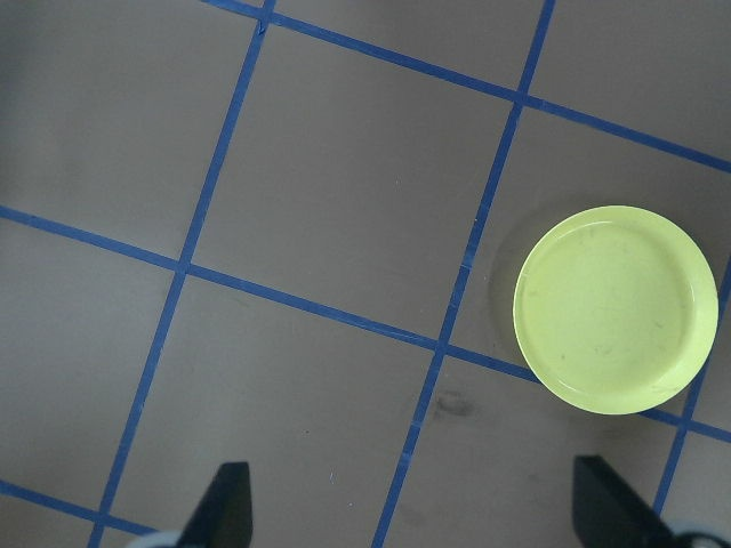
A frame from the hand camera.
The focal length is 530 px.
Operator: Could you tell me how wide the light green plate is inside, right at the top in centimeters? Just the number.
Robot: 17.1
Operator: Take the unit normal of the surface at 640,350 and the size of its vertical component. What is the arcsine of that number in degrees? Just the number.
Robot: 89
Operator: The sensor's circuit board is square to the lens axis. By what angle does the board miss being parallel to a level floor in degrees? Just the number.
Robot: 1
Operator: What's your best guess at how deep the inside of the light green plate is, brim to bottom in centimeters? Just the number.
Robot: 1.1
